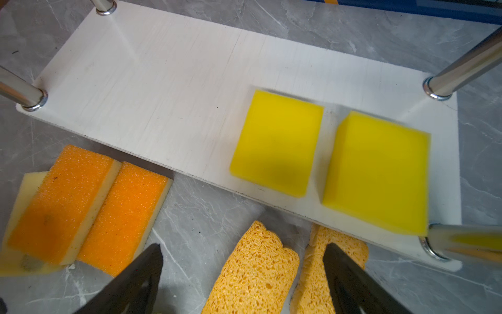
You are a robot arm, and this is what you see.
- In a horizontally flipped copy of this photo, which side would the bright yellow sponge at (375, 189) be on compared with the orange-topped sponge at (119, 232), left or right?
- Left.
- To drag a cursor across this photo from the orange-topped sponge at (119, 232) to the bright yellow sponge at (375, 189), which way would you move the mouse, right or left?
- Right.
